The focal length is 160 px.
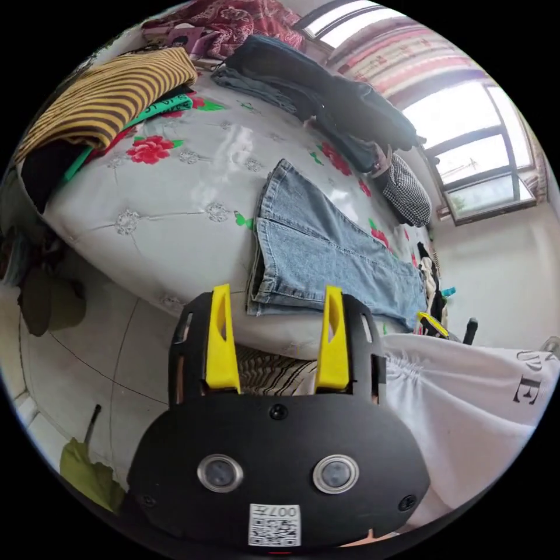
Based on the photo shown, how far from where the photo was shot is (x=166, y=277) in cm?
16.8

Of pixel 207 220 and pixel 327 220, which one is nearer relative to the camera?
pixel 207 220

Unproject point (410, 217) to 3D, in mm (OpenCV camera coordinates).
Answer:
(613, -324, 597)

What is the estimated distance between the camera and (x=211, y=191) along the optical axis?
20.7 cm

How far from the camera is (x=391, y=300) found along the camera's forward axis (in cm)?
43.5

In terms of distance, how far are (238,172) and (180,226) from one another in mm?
146

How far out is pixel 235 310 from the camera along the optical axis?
0.21 metres

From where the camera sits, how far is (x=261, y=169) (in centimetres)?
26.6

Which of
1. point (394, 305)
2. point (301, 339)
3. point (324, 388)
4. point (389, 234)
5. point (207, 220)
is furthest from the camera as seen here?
point (389, 234)

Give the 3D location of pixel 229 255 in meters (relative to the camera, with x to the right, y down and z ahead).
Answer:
(-0.069, -0.040, 0.209)

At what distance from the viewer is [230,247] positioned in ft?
0.69

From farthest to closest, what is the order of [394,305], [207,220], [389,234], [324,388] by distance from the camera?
1. [389,234]
2. [394,305]
3. [207,220]
4. [324,388]

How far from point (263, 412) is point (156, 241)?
0.676 ft

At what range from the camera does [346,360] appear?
0.225ft

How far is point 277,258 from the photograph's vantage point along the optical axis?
0.23m

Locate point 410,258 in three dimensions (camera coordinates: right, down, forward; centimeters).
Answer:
(71.5, -15.2, 73.8)

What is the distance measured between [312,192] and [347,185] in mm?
243

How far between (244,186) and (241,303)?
19.1 cm

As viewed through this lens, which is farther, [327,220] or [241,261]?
[327,220]

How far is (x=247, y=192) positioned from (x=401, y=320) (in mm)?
614

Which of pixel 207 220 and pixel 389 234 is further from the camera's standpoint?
pixel 389 234

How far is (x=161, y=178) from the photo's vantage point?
0.17 m

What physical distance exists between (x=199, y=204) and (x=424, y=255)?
1.48 meters
